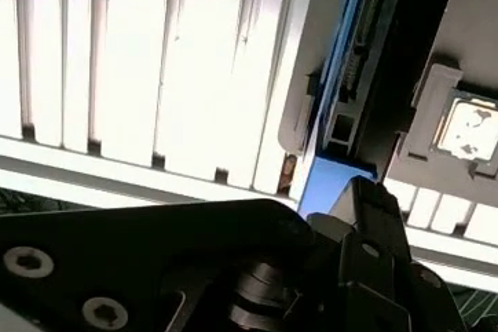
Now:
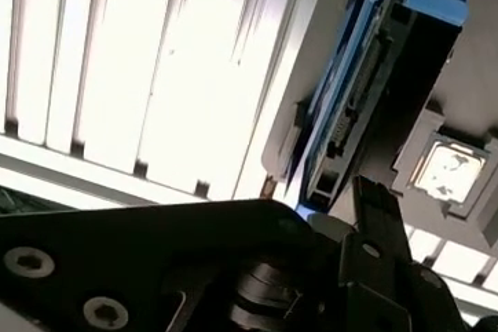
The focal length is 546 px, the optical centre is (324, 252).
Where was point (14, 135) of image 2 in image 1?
[32, 140]
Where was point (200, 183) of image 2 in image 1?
[218, 171]
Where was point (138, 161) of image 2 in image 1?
[155, 154]
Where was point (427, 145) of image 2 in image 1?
[446, 103]
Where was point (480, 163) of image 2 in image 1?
out of view
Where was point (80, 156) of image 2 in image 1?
[98, 154]
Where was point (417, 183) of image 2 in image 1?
[440, 145]
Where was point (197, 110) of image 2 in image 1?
[208, 95]
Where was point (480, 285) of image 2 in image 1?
out of view
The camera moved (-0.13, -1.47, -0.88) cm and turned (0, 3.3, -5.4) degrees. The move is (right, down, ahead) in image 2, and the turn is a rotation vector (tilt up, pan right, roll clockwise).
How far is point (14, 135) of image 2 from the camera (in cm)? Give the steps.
Match in image 1: (32, 140)
Lens distortion: small
Corrected for the turn = (32, 140) rotated by (0, -3.3, 5.4) degrees = (3, 107)
Parallax in y = 107 − 135 = -28 px
Pixels from centre = 107 − 252 = -145 px
Depth = (focal length × move down − pixels from centre × move ahead) ÷ parallax = (546 × (-1.47) − (-145) × (-0.88)) ÷ (-28) = (-802.62 − 127.6) ÷ (-28) = -930.22 ÷ (-28) = 33.2 cm
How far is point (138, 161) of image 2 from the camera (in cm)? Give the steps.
Match in image 1: (155, 154)
Lens distortion: small
Corrected for the turn = (155, 154) rotated by (0, -3.3, 5.4) degrees = (130, 135)
Parallax in y = 135 − 161 = -26 px
Pixels from centre = 135 − 252 = -117 px
Depth = (focal length × move down − pixels from centre × move ahead) ÷ parallax = (546 × (-1.47) − (-117) × (-0.88)) ÷ (-26) = (-802.62 − 102.96) ÷ (-26) = -905.58 ÷ (-26) = 34.8 cm
